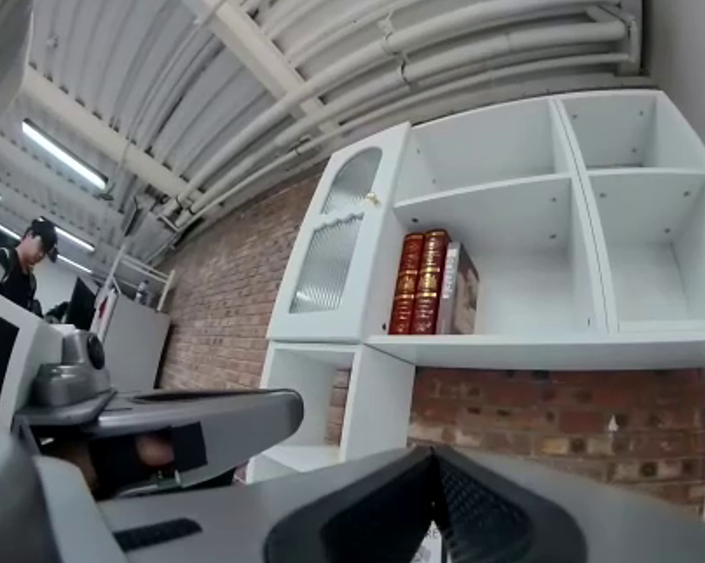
distance camera to point (513,347) - 0.3 m
farther one between point (243,349) and point (451,443) - Point (243,349)
more remote of point (501,396) and point (301,100) - Point (301,100)
point (320,103) camera distance - 1.7 m
depth at point (276,182) - 2.1 m
3D distance between point (513,347) and point (320,103) - 2.0 m
true distance point (501,396) to point (301,100) - 1.7 m
